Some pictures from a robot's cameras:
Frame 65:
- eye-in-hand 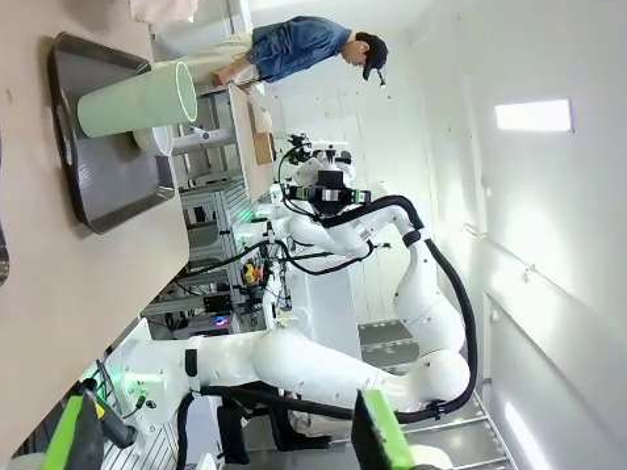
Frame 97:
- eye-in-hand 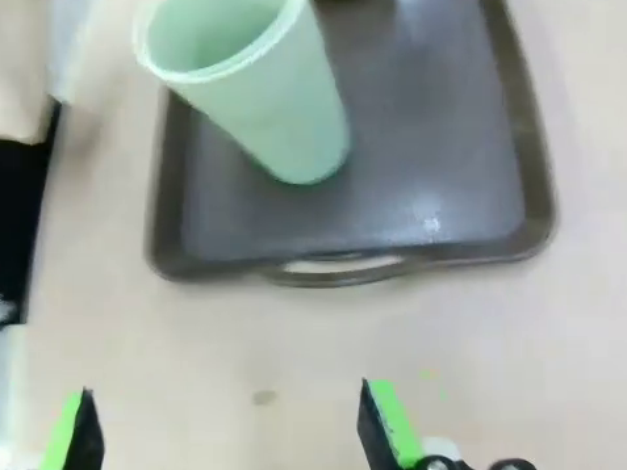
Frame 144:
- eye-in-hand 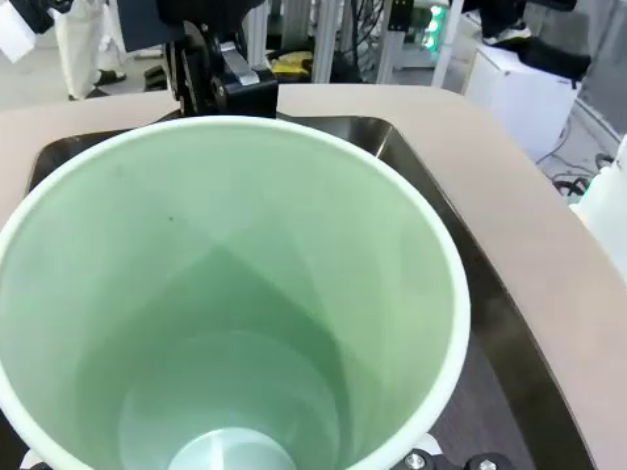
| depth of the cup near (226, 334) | 16 cm |
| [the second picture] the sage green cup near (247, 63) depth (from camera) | 20 cm |
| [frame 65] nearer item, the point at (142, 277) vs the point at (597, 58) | The point at (142, 277) |
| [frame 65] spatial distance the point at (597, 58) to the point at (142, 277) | 243 cm |
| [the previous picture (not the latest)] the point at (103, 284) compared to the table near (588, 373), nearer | The table near (588, 373) |
